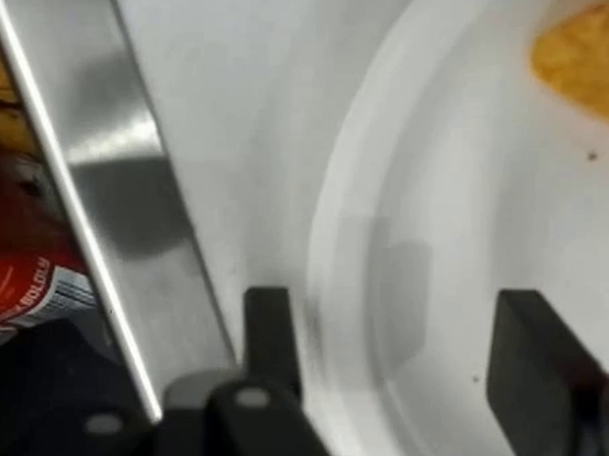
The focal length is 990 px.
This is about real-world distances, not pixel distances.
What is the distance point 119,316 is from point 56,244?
271 mm

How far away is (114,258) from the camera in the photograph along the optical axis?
0.165 meters

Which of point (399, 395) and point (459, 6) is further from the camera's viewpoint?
point (399, 395)

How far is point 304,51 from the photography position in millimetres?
163

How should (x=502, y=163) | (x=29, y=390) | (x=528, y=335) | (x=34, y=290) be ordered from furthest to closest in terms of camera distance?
1. (x=29, y=390)
2. (x=34, y=290)
3. (x=502, y=163)
4. (x=528, y=335)

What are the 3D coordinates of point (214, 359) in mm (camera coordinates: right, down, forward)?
(-16, 24, 177)

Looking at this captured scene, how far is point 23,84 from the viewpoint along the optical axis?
15.1 centimetres

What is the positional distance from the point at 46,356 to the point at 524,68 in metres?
0.424

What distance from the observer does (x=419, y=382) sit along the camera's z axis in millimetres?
188

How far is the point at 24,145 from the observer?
47.8cm

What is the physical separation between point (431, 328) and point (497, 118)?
0.132ft

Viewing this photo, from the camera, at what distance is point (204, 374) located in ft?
0.568

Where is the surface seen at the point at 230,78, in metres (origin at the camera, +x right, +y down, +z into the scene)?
(-0.012, -0.024, 0.161)

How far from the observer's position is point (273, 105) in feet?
0.541

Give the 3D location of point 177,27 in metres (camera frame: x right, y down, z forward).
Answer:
(-0.020, -0.032, 0.156)

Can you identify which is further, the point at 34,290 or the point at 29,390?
the point at 29,390

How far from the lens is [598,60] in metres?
0.168

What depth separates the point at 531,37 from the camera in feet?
0.558

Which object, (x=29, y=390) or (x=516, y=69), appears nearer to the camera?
(x=516, y=69)

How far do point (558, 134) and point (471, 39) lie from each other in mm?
25

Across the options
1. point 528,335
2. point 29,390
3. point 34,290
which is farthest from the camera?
point 29,390

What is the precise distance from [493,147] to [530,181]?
0.010 metres
